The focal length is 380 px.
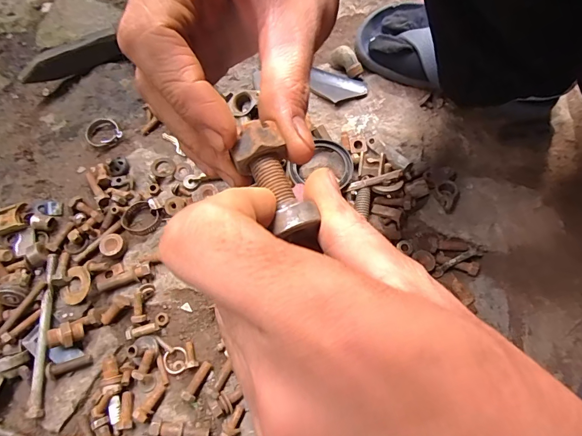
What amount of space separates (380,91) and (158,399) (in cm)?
43.3

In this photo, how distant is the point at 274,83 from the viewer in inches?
5.47

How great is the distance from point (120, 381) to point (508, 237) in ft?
1.42

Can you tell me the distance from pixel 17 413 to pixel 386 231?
1.345 ft

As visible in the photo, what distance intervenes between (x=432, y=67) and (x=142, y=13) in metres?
0.42

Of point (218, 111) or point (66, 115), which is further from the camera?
point (66, 115)

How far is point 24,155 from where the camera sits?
0.46m

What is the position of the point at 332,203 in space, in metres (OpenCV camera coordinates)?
(0.014, -0.005, 0.127)

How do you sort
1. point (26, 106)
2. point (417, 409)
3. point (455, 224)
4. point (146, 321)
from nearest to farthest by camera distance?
point (417, 409)
point (146, 321)
point (455, 224)
point (26, 106)

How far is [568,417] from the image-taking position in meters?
0.08

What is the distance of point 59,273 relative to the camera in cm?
39.4

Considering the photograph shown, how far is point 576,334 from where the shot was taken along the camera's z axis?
0.39m

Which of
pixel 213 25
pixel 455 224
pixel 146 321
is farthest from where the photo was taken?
pixel 455 224

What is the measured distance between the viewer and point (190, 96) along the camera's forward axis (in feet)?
0.40

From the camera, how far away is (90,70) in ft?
1.59

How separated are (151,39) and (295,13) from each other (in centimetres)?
6.1

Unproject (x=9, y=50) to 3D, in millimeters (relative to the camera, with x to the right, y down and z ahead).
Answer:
(-375, -224, 511)

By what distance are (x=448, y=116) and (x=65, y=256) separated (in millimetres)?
478

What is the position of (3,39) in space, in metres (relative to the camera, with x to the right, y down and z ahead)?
(-0.386, -0.240, 0.515)

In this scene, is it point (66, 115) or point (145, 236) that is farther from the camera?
point (66, 115)

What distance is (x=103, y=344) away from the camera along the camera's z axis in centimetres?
37.8

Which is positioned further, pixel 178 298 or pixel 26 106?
pixel 26 106

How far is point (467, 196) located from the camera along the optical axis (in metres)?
0.45
